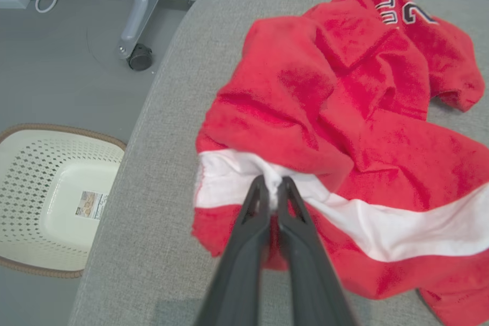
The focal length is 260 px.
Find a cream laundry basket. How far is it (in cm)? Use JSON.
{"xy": [39, 200], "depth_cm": 55.4}
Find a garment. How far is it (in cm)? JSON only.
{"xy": [355, 135], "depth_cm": 15.4}
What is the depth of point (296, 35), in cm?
14.2
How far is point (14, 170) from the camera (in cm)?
50.1
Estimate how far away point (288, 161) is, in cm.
12.0
